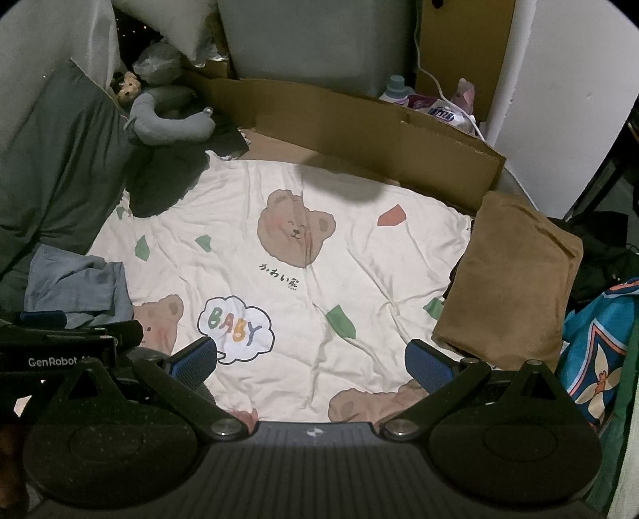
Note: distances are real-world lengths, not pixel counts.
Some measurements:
The spot at pixel (176, 466) and the spot at pixel (468, 132) are 0.696 m apart.
The spot at pixel (166, 173) and the spot at pixel (528, 88) are 0.892 m apart.
The spot at pixel (553, 332) and the spot at pixel (328, 156) are 0.737 m apart.
